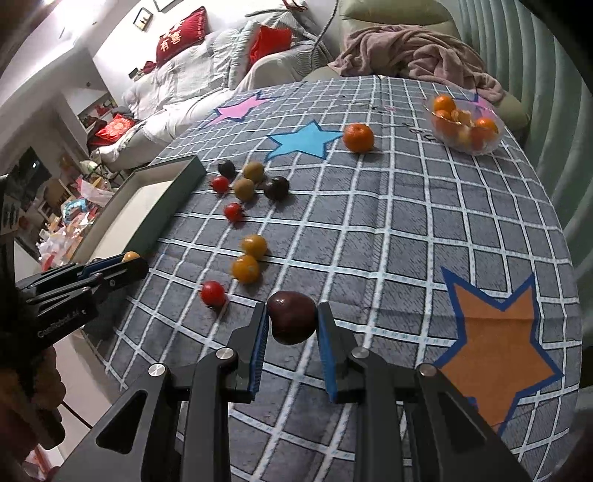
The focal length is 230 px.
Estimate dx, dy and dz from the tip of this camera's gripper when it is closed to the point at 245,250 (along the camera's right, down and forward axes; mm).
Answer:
(-39, -40, 64)

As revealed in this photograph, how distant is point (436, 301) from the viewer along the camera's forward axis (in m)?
0.139

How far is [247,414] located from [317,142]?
32.2 centimetres

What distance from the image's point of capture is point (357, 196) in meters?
0.213

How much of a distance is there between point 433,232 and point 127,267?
0.833 ft

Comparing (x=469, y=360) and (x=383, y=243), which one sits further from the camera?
(x=383, y=243)

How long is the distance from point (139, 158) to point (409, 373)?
7.881 ft

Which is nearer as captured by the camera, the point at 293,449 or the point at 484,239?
the point at 293,449

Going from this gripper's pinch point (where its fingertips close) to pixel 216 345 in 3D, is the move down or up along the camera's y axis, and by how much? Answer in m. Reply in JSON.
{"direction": "down", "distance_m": 0.036}

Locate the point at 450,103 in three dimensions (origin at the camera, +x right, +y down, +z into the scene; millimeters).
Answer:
(226, -213, 210)

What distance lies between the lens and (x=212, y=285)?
17.7 cm

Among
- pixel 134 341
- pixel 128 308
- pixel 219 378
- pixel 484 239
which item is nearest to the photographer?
pixel 219 378

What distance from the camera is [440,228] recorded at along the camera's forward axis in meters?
0.170

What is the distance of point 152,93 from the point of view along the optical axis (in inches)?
65.48

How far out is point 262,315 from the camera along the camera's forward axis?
0.102 meters

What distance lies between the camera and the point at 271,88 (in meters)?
0.556

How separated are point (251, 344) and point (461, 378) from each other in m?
0.139

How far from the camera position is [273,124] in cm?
36.8

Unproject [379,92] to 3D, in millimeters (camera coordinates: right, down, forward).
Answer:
(190, -347, 372)

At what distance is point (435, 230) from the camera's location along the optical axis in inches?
6.70

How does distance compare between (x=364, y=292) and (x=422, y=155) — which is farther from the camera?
(x=422, y=155)

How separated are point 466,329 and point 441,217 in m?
0.104

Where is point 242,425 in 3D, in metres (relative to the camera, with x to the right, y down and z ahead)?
(-0.034, 0.120, 0.123)

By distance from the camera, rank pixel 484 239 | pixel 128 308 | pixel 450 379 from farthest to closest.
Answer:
pixel 128 308
pixel 484 239
pixel 450 379

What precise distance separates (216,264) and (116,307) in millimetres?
148

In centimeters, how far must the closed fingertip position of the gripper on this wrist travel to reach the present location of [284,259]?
7.3

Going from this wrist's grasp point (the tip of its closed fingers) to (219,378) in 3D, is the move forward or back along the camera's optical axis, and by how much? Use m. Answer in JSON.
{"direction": "back", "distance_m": 0.067}
